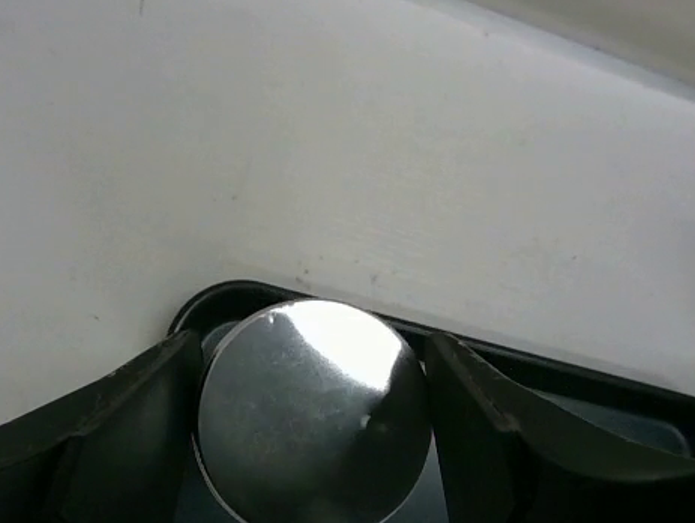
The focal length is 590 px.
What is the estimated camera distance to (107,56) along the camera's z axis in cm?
33.7

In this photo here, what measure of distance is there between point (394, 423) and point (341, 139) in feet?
0.820

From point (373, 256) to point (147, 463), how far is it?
24.9cm

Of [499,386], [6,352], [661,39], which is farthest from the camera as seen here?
[661,39]

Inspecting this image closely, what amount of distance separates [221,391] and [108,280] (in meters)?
0.195

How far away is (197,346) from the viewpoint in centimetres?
14.6

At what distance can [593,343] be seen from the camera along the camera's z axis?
1.227 ft

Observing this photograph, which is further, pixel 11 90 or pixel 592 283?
pixel 592 283

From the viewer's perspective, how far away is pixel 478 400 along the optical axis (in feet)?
0.316

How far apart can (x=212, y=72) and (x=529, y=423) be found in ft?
1.042

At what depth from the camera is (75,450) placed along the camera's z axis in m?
0.079

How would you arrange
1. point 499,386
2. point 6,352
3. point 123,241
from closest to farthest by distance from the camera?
point 499,386
point 6,352
point 123,241

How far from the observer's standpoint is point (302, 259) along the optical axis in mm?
336

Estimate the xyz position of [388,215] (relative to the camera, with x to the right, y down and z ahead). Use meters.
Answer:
(0.024, -0.028, 0.358)

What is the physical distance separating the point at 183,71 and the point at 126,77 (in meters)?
0.033

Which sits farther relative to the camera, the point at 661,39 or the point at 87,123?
the point at 661,39

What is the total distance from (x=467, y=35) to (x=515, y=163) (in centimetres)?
9.7

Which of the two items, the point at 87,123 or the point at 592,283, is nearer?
the point at 87,123

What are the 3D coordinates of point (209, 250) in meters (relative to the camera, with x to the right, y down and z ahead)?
(-0.076, -0.006, 0.322)

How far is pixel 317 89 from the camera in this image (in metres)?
0.368

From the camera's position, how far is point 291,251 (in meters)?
0.335

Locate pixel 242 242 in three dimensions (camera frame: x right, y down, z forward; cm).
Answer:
(-5.9, -1.0, 32.9)

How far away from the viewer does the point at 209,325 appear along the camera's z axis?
0.991 ft
